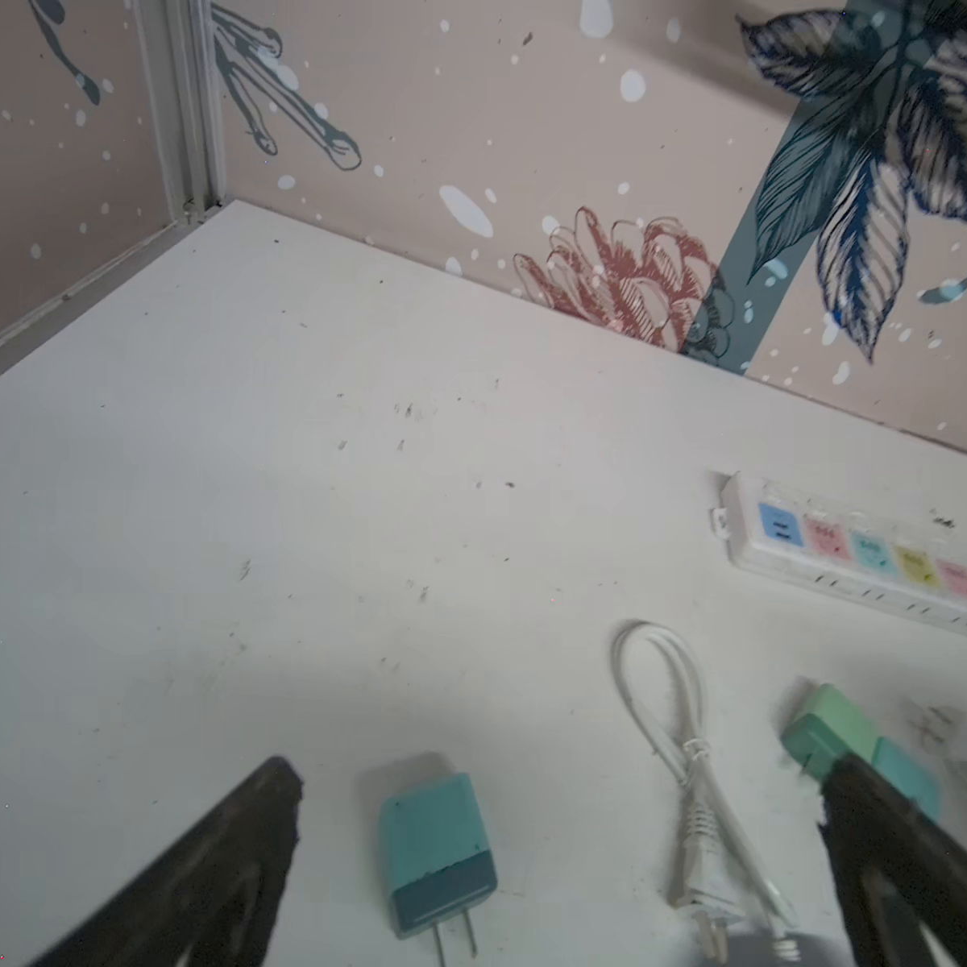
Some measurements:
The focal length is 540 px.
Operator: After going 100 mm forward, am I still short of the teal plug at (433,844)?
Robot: Nope
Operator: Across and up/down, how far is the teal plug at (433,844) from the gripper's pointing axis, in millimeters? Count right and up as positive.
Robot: [-50, -143]
